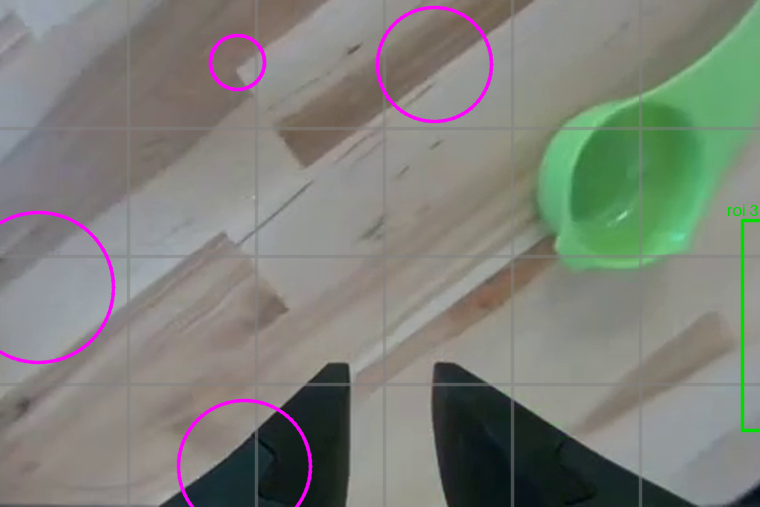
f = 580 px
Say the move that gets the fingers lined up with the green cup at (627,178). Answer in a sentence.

Move 112 mm right and 16 mm up to align with the green cup at (627,178).

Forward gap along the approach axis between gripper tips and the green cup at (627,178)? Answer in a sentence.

It's 155 mm.

